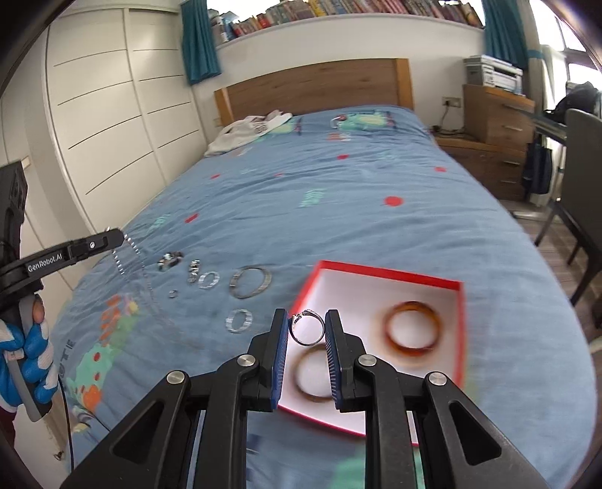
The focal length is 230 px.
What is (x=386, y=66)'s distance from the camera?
116.8 cm

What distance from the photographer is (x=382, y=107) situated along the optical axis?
1197 mm

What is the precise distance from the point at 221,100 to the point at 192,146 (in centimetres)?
47.0

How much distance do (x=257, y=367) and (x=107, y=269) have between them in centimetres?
78.7

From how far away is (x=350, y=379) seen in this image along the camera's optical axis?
6.9 centimetres

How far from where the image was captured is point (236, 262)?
0.421 m

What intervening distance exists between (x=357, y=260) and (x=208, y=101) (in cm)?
210.2

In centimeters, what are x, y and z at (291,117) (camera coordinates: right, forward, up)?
(-9.8, 136.2, 93.6)

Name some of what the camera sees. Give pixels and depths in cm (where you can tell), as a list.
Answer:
- chain [118, 261]
- amber bangle [412, 330]
- wardrobe [112, 112]
- small silver ring [307, 327]
- red-edged white box [380, 276]: 31.4 cm
- bracelet [239, 321]

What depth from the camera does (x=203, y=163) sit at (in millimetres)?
1231

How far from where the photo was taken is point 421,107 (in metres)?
1.356

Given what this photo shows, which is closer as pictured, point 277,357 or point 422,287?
point 277,357

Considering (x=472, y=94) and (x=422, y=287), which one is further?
(x=472, y=94)

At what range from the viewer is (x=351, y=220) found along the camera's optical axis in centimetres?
46.3

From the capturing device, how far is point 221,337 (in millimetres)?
301

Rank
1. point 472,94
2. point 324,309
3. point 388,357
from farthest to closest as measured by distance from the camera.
point 472,94
point 324,309
point 388,357

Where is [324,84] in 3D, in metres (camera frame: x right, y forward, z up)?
(0.137, 1.362, 1.268)

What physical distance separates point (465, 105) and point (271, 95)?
1.548 meters
